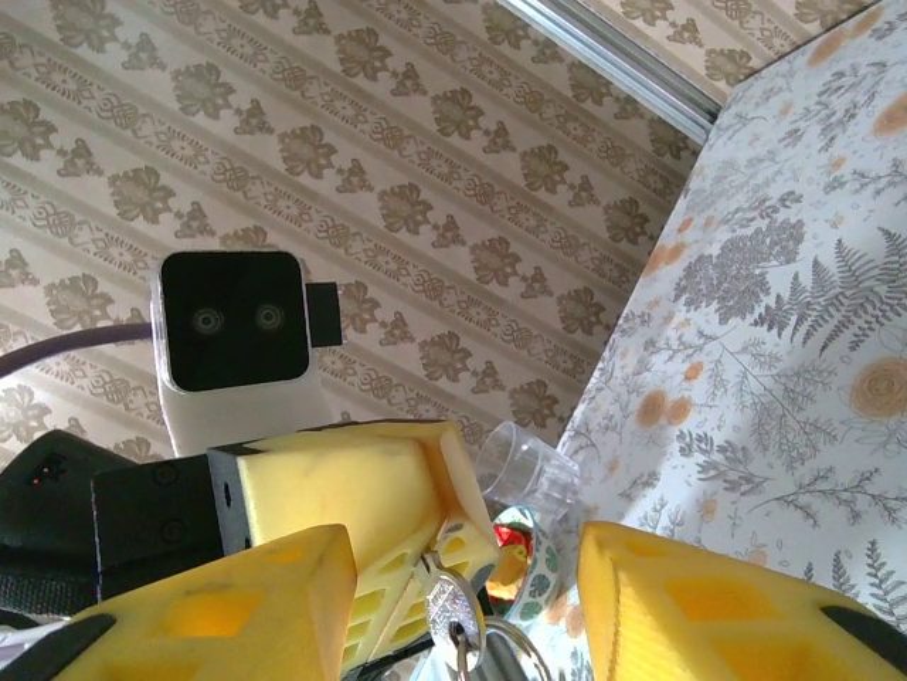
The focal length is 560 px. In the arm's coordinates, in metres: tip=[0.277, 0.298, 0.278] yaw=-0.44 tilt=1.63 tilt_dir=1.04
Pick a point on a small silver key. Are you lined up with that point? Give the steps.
Small silver key: pixel (451, 610)
Where the gripper would land, going straight down: (464, 551)
Gap right in the picture ~ -0.020 m
Gap up in the picture ~ 0.010 m, after correcting for the viewing angle (in raw pixels, the point is below the landing spot)
Picture right, in the arm's axes = (cos(yaw), sin(yaw)) = (cos(-0.44), sin(-0.44)) = (0.905, -0.426)
Picture up, in the arm's axes = (-sin(yaw), cos(yaw)) = (0.426, 0.905)
Move = gap right * picture right + gap up * picture up = -0.020 * (0.905, -0.426) + 0.010 * (0.426, 0.905) = (-0.014, 0.018) m
Target = tip + move = (0.277, 0.298) + (-0.014, 0.018) = (0.263, 0.316) m
Distance to move = sqrt((-0.014)**2 + 0.018**2) = 0.023 m
Lined up (within 0.02 m)? 0.023 >= 0.02, so no
